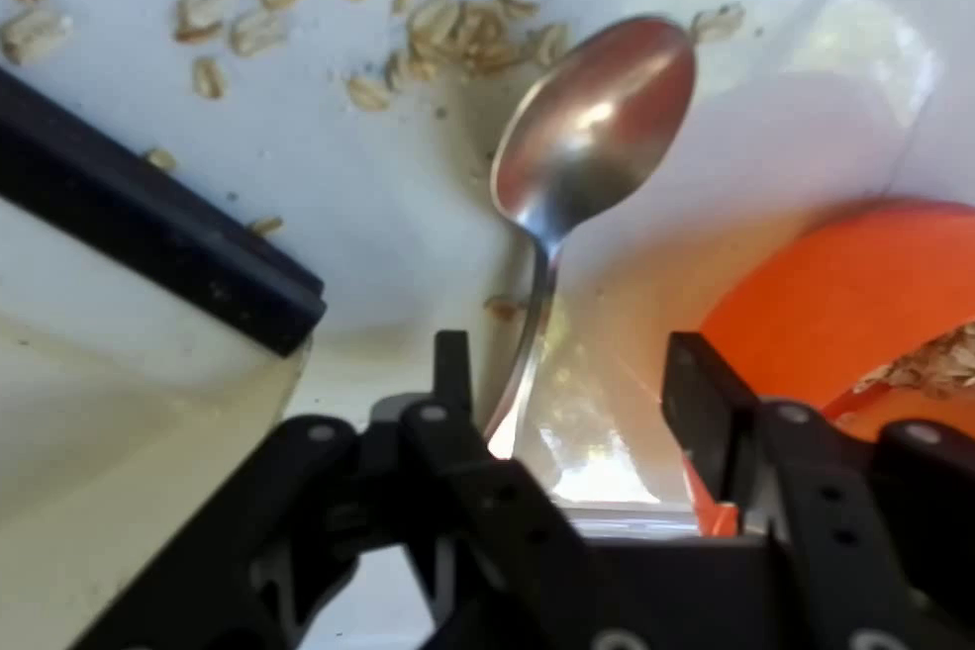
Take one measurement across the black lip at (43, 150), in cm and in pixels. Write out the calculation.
Real span ≈ 1.8 cm
Endpoints: (11, 201), (68, 112)
Apparent span = √((68 − 11)² + (201 − 112)²) = 106 px
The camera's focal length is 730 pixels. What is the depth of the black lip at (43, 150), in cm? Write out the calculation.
Depth = focal length × real span / apparent span = 730 × 1.8 / 106 = 12.4 cm
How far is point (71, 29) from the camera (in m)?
0.12
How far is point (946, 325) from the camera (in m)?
0.14
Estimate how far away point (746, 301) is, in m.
0.17
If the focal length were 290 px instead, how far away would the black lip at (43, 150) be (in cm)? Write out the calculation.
Depth = focal length × real span / apparent span = 290 × 1.8 / 106 = 4.9 cm
